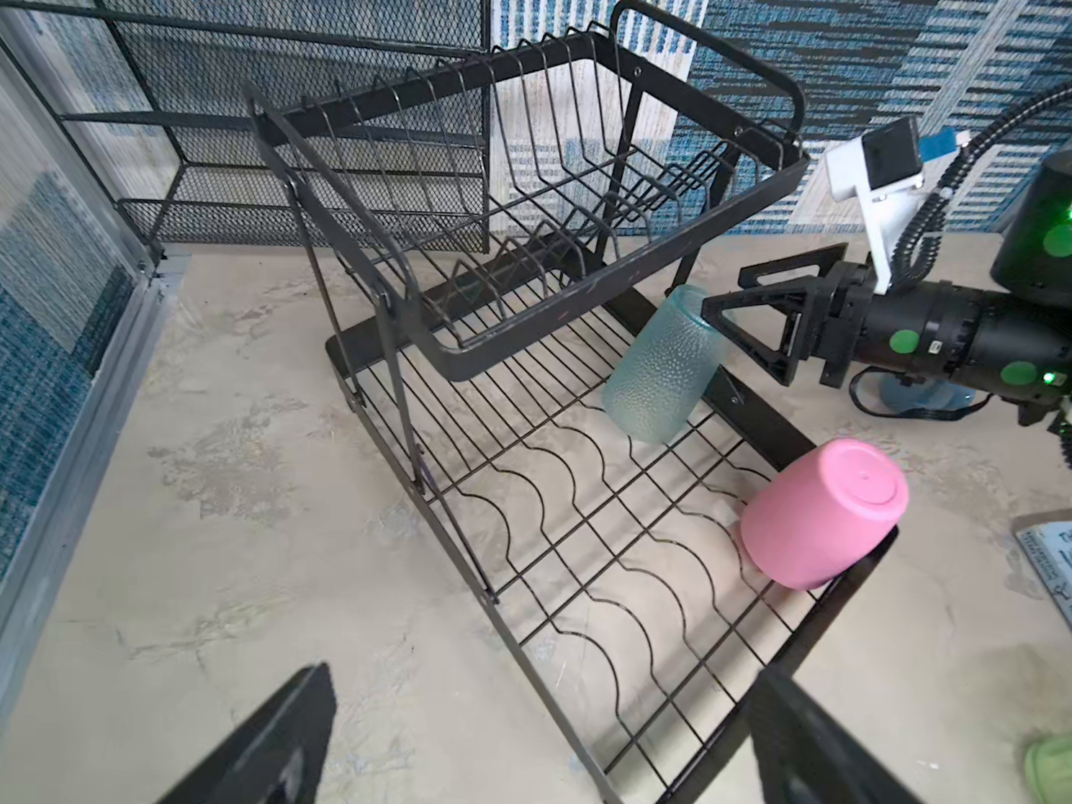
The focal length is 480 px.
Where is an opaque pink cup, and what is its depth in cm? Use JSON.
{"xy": [832, 505], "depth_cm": 31.4}
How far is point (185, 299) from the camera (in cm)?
52.0
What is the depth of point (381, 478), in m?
0.426
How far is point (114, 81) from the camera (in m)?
0.455
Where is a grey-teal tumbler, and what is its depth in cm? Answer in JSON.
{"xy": [654, 388], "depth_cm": 41.8}
